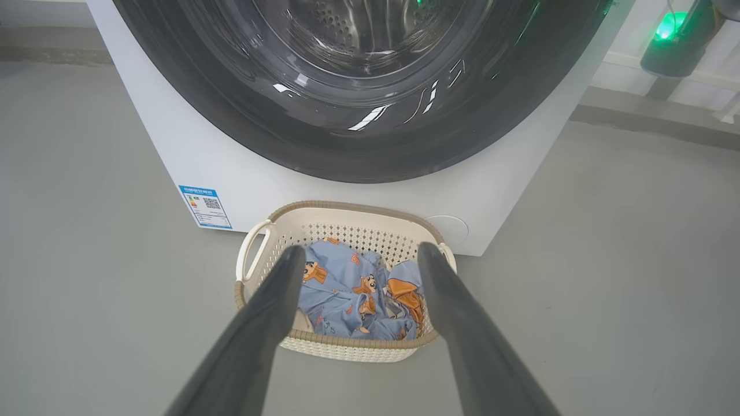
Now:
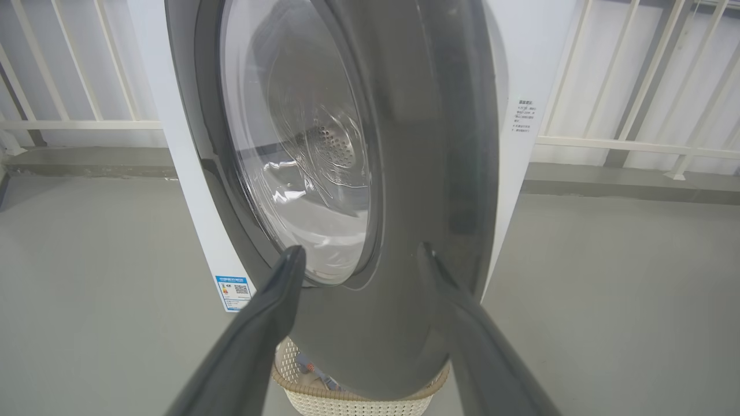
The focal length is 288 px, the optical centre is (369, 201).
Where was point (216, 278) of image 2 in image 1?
[180, 188]
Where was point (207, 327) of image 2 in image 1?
[177, 242]
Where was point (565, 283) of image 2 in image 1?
[584, 224]
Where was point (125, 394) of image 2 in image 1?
[84, 310]
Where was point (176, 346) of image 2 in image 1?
[142, 261]
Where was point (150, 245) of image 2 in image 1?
[116, 145]
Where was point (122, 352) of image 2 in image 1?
[82, 264]
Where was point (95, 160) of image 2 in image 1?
[54, 42]
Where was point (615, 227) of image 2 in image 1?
[648, 167]
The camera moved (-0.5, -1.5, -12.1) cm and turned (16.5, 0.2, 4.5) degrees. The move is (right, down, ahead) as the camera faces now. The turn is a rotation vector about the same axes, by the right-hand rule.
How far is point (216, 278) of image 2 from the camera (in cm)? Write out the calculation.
Match in image 1: (180, 188)
Lens distortion: small
With the camera's turn undone = (180, 188) rotated by (-16.5, -0.2, -4.5) degrees = (174, 288)
Parallax in x = 174 - 216 = -42 px
Pixels from centre = 174 - 369 = -195 px
Depth = (focal length · move right - pixels from centre · move ahead) / parallax = (288 · (-0.5) - (-195) · (-12.1)) / (-42) = (-144 - 2359.5) / (-42) = -2503.5 / (-42) = 59.6 cm
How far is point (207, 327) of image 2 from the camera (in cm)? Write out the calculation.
Match in image 1: (177, 242)
Lens distortion: small
With the camera's turn undone = (177, 242) rotated by (-16.5, -0.2, -4.5) degrees = (164, 350)
Parallax in x = 164 - 207 = -43 px
Pixels from centre = 164 - 369 = -205 px
Depth = (focal length · move right - pixels from centre · move ahead) / parallax = (288 · (-0.5) - (-205) · (-12.1)) / (-43) = (-144 - 2480.5) / (-43) = -2624.5 / (-43) = 61.0 cm
